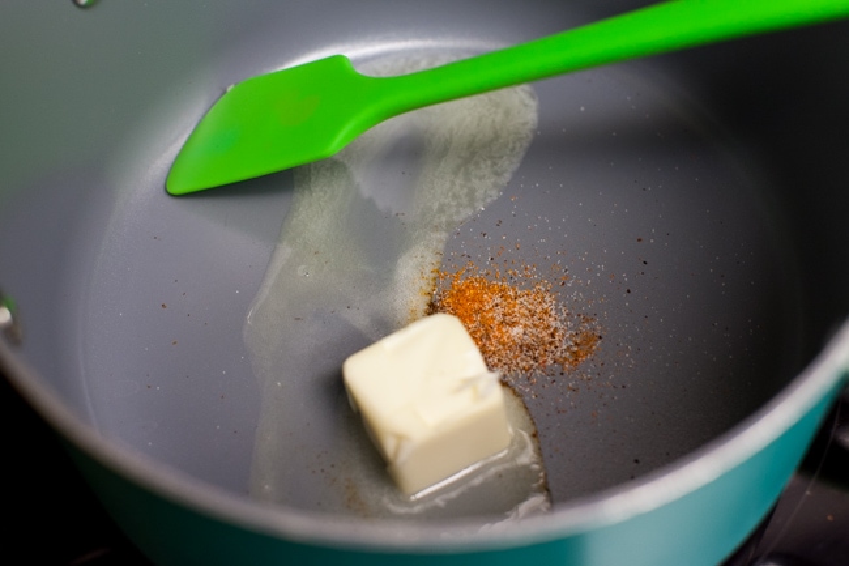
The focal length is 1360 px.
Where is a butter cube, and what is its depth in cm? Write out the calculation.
Pixel: (427, 401)
Edge pixels: (395, 333), (461, 469)
Span in pixels = √((461 − 395)² + (469 − 333)²) = 151 px
True span ≈ 4.0 cm
Distance = focal length × true span ÷ span in pixels = 1360 × 4.0 ÷ 151 = 36.0 cm
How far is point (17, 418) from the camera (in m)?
0.382
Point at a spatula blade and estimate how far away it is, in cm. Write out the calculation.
Pixel: (271, 126)
Edge pixels: (166, 181), (367, 79)
Span in pixels = √((367 − 166)² + (181 − 79)²) = 225 px
True span ≈ 7.2 cm
Distance = focal length × true span ÷ span in pixels = 1360 × 7.2 ÷ 225 = 43.5 cm
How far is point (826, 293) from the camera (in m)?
0.413
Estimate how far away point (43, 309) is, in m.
0.413
